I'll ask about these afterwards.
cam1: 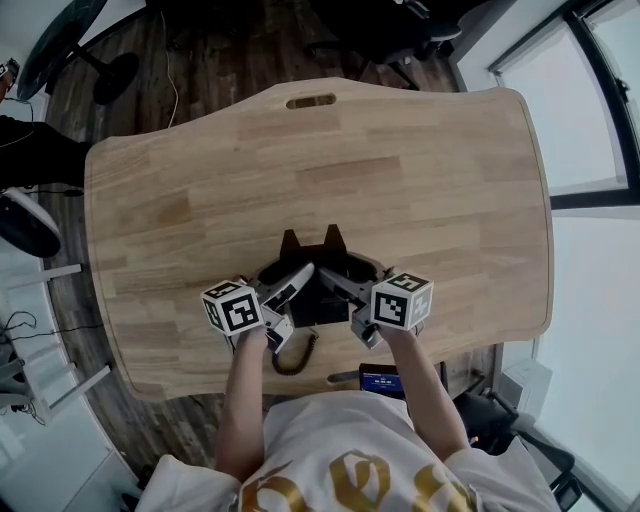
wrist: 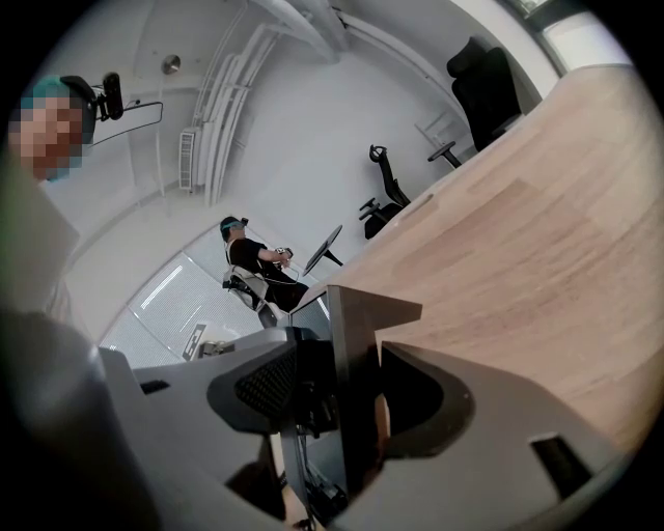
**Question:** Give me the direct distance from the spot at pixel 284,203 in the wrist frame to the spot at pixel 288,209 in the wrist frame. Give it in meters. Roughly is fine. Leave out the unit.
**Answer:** 0.1

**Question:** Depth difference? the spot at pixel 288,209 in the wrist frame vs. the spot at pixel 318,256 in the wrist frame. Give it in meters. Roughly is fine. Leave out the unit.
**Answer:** 0.6

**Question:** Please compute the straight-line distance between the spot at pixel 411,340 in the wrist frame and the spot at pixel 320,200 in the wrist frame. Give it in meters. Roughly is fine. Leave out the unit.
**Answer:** 2.1

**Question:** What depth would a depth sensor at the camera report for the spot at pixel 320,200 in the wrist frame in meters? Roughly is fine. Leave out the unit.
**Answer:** 2.0

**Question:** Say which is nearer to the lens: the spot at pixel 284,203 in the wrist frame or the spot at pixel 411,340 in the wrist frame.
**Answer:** spot at pixel 411,340 in the wrist frame

